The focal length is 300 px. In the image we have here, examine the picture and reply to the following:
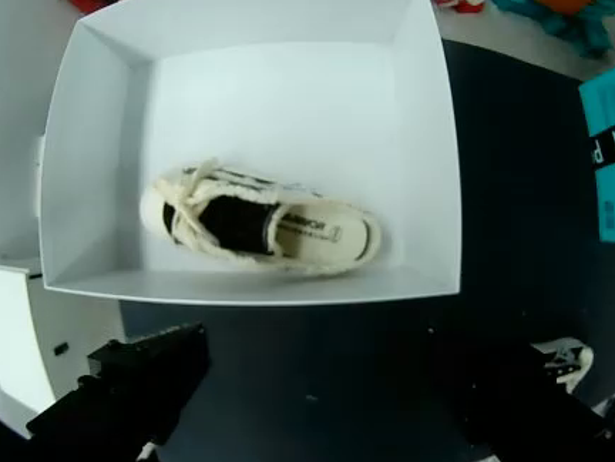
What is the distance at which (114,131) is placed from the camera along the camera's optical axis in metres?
0.32

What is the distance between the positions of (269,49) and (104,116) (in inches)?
9.01

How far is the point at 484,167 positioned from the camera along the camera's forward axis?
34.0cm

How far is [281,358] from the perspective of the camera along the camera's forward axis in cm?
34.7

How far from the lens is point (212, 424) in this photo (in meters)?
0.35

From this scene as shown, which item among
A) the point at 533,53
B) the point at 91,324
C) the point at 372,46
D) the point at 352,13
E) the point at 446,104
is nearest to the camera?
the point at 446,104

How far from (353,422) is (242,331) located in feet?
0.65

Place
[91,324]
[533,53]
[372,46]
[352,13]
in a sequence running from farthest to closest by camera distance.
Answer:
[533,53] > [91,324] > [372,46] > [352,13]

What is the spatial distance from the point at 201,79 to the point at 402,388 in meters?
0.48

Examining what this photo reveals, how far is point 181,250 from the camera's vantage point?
1.126ft

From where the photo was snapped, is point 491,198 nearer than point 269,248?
No

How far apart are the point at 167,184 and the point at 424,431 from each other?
0.47m

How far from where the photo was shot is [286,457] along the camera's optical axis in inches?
13.91

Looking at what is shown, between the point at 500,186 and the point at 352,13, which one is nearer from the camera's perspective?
the point at 352,13

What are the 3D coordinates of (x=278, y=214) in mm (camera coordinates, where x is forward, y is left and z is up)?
(269, 26, 15)

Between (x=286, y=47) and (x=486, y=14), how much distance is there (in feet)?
4.84

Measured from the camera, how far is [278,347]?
1.138 ft

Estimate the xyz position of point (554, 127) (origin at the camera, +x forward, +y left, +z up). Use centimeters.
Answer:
(33.6, -39.1, 16.2)

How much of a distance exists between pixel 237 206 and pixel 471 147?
0.30 meters

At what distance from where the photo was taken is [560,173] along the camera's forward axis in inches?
13.31

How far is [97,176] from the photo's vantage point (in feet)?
0.97

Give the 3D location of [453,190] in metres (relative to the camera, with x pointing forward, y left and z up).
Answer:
(0.206, -0.109, 0.030)

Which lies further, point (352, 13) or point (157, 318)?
point (157, 318)
